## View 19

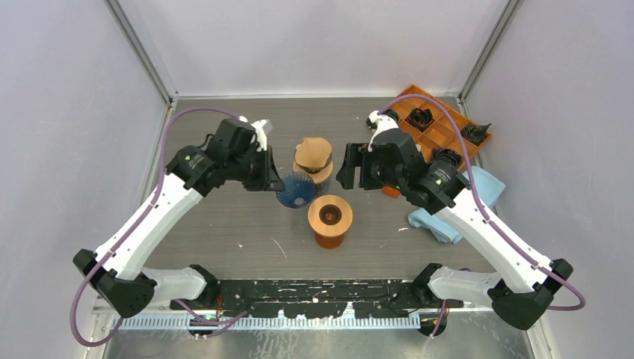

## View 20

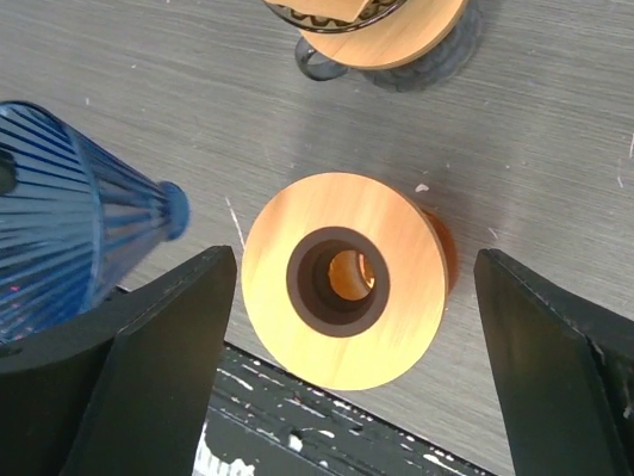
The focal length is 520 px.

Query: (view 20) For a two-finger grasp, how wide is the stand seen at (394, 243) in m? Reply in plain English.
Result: From the image, the width of the stand seen at (394, 243) is estimated at 0.120 meters.
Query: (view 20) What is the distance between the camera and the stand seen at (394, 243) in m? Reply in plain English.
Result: The range from the camera to the stand seen at (394, 243) is 0.272 meters.
